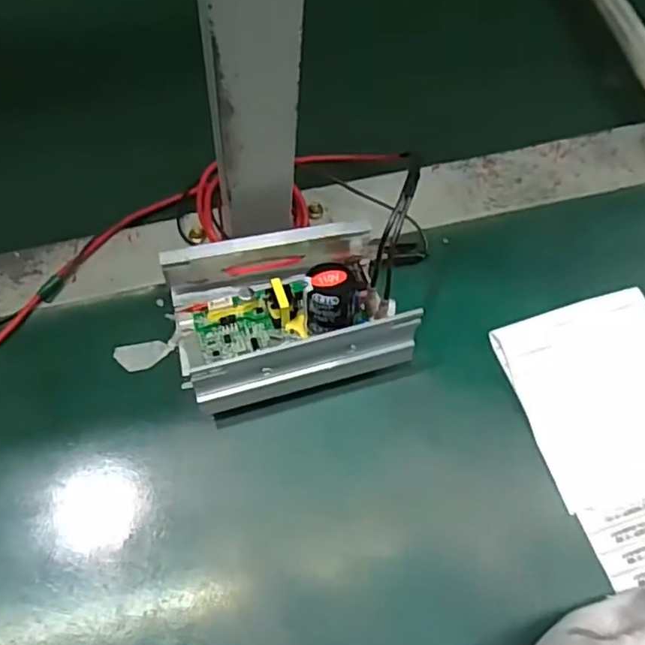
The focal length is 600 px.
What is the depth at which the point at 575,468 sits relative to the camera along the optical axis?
14.65 inches

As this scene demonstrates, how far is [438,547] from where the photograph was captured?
0.353 m

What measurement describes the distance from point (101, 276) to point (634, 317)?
1.157 ft

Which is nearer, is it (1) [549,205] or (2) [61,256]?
(2) [61,256]

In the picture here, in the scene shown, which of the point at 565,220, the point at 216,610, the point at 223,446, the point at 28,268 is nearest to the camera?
the point at 216,610

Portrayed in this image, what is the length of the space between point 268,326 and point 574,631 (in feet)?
0.733

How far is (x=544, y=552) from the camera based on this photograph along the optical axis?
35.0cm

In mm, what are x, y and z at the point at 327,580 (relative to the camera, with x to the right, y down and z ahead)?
(2, 148, 341)

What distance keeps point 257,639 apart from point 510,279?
276 millimetres

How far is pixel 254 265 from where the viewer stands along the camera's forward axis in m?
0.383

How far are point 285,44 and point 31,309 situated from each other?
0.239 metres

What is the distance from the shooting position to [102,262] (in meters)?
0.405

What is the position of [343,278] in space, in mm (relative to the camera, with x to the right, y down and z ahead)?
(10, -24, 340)

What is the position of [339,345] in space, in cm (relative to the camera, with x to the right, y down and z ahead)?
(0.9, 1.4, 34.1)

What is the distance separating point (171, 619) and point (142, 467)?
3.54 inches

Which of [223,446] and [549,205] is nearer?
[223,446]

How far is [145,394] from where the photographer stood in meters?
0.374

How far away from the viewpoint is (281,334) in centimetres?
36.6

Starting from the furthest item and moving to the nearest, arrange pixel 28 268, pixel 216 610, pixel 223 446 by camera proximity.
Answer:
pixel 28 268, pixel 223 446, pixel 216 610

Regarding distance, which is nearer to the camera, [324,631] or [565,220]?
[324,631]

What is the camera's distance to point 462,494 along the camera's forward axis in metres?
0.363

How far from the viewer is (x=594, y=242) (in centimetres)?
44.0

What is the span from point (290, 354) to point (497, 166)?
0.765 ft
